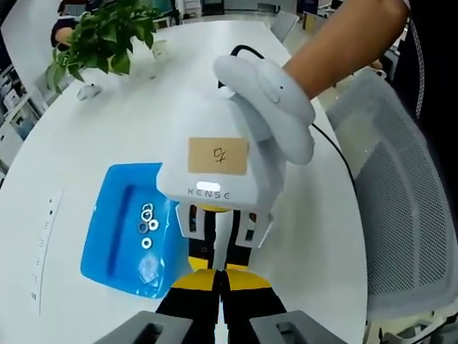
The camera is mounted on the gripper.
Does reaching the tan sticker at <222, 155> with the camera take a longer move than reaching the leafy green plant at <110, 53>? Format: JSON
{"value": "no"}
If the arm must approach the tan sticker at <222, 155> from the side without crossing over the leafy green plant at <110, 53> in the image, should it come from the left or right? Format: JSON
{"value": "right"}
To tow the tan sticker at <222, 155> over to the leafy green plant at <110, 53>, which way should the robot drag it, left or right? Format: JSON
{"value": "left"}
